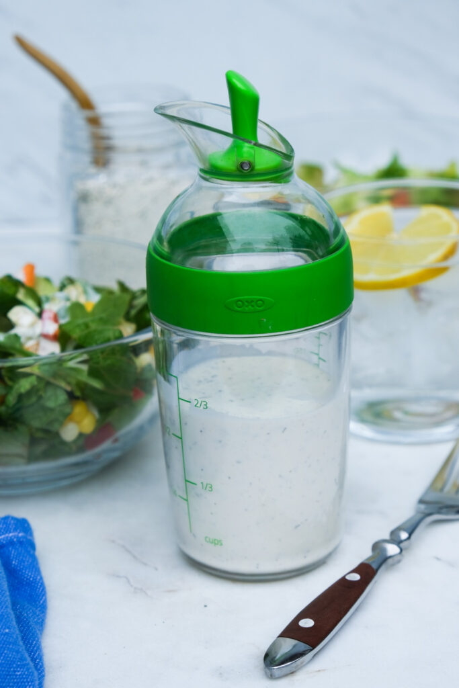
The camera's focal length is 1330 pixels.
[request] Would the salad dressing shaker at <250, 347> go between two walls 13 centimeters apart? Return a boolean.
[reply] true
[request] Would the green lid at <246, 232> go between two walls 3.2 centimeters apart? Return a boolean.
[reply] false
